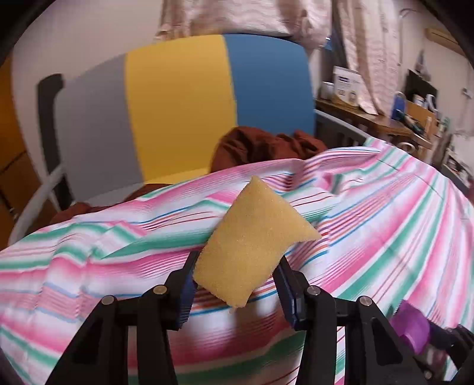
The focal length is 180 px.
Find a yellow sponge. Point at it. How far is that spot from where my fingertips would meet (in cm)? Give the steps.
Where the fingertips would meet: at (235, 254), depth ≈ 13.1 cm
Yellow sponge: at (255, 240), depth ≈ 10.3 cm
Forward = object depth − fingertip depth = 10.3 − 13.1 = -2.8 cm
Right of the fingertips ≈ 1.1 cm
Down from the fingertips ≈ -1.6 cm
Total distance = √(forward² + right² + down²) = √((-2.8)² + 1.1² + (-1.6)²) = 3.4 cm
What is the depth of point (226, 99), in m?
0.565
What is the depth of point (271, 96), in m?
0.599
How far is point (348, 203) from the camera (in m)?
0.217
